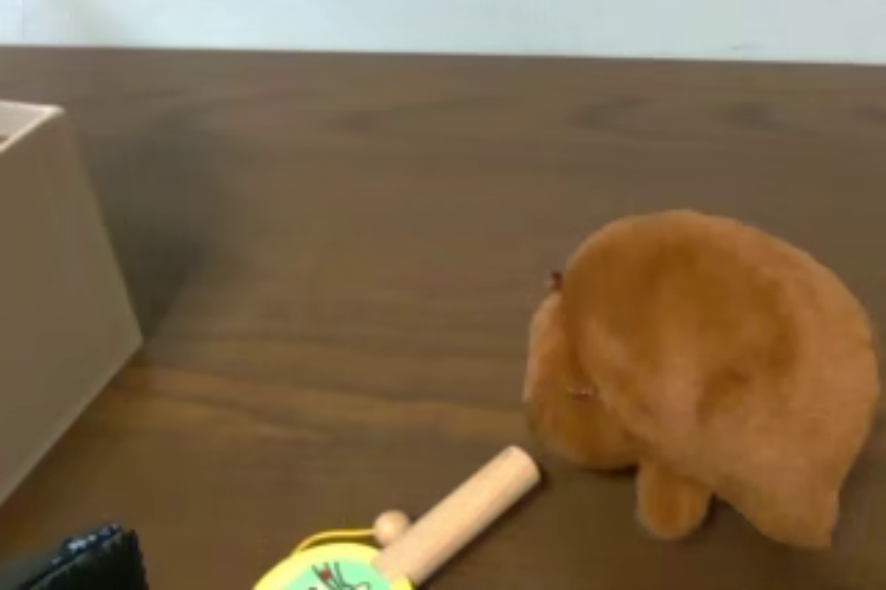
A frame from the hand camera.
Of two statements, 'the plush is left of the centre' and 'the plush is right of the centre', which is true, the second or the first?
the second

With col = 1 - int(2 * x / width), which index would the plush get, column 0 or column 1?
column 0

